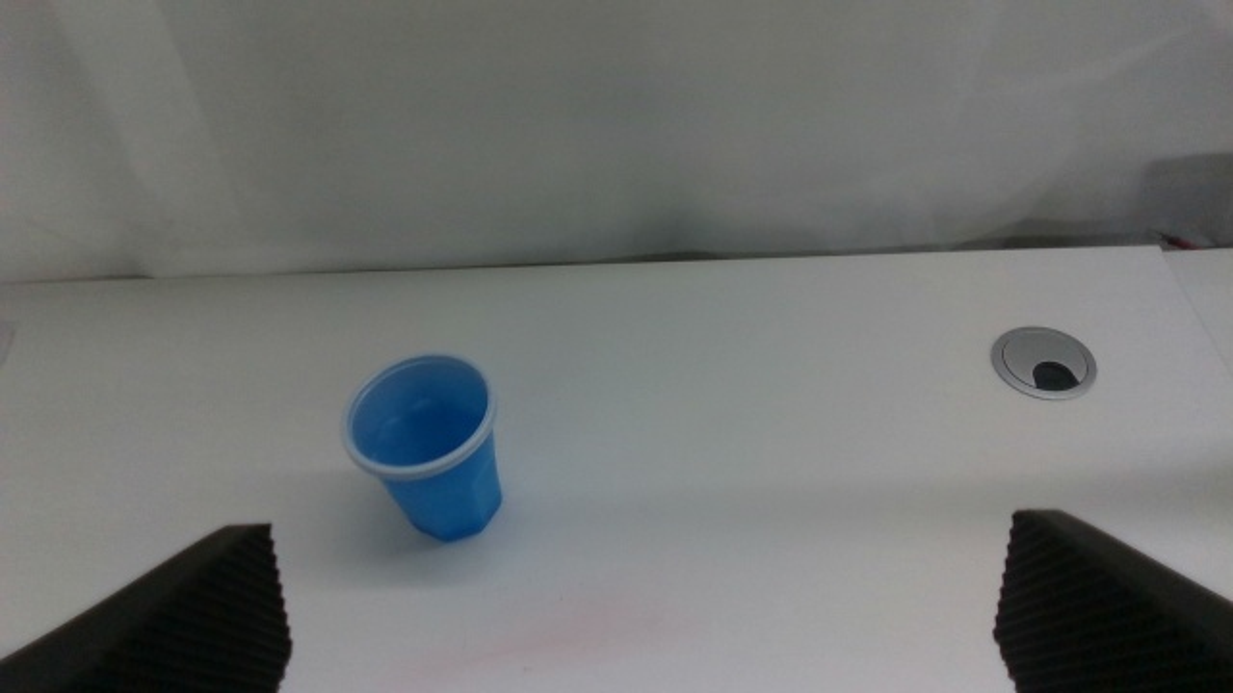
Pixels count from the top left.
Prompt: What is the maximum extent of the cup @ (420, 412)?
Response: 9.3 cm

Prompt: Is the width of the cup @ (420, 412) above 10 cm? Return a boolean.
Response: False

